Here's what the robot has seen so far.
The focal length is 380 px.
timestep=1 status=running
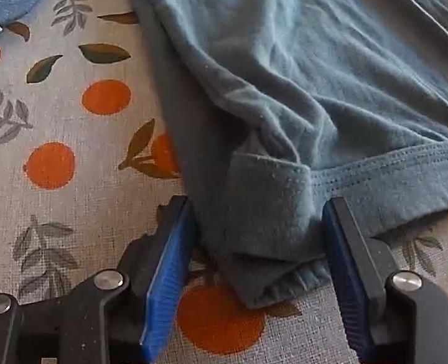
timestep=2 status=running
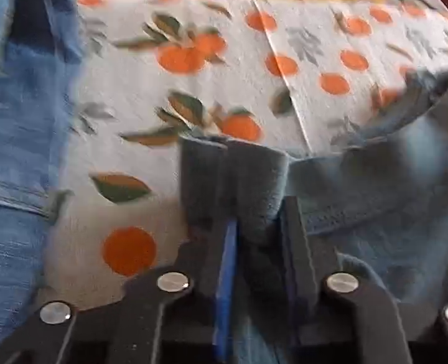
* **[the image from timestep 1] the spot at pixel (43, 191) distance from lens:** 13.2 cm
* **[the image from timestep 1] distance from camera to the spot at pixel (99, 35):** 17.6 cm
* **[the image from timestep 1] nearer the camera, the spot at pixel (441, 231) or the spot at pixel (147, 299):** The spot at pixel (147, 299)
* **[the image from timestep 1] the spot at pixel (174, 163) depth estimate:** 14.5 cm
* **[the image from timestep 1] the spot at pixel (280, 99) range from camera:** 13.3 cm
